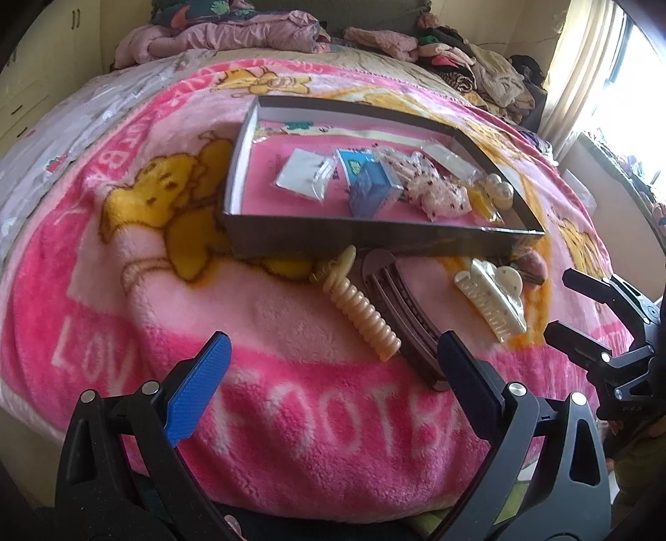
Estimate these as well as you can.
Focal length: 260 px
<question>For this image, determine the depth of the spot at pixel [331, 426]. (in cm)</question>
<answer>approx. 12.5 cm</answer>
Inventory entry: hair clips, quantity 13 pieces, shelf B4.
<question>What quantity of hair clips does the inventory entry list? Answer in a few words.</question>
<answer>13 pieces</answer>
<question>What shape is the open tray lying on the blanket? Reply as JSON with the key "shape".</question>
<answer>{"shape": "rectangular"}</answer>
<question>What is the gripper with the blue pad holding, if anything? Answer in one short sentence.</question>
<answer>The gripper is not holding anything.</answer>
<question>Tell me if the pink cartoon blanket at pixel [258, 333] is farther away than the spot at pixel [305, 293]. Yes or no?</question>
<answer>no</answer>
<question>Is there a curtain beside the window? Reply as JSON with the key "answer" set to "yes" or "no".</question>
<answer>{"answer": "yes"}</answer>
